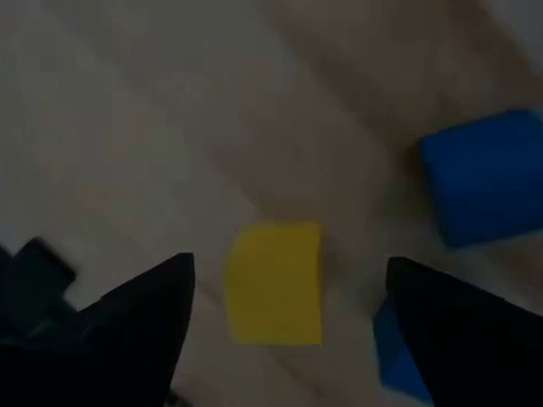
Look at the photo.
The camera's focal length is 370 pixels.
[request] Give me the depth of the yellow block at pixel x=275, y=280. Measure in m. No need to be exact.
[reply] 0.12 metres
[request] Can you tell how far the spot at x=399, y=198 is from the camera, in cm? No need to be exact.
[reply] 13 centimetres
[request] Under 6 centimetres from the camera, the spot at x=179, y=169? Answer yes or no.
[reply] no
